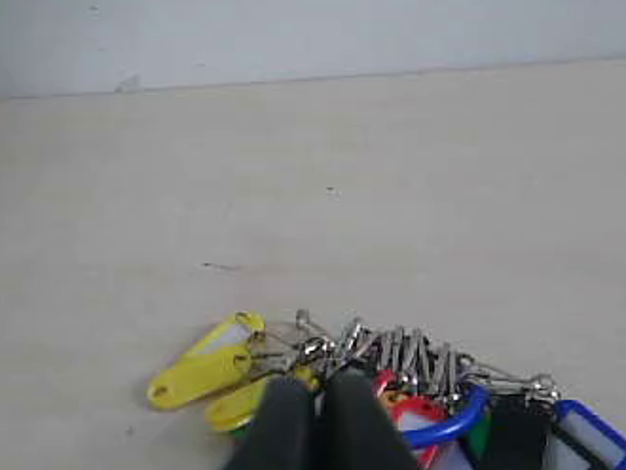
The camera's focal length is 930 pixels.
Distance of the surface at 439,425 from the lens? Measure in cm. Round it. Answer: 35 cm
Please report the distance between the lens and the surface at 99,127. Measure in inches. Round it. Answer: 26 in
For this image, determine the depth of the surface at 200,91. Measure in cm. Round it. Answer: 70 cm
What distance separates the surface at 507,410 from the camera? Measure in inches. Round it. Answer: 14 in
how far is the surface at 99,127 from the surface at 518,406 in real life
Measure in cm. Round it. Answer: 41 cm
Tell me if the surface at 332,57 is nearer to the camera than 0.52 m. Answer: no
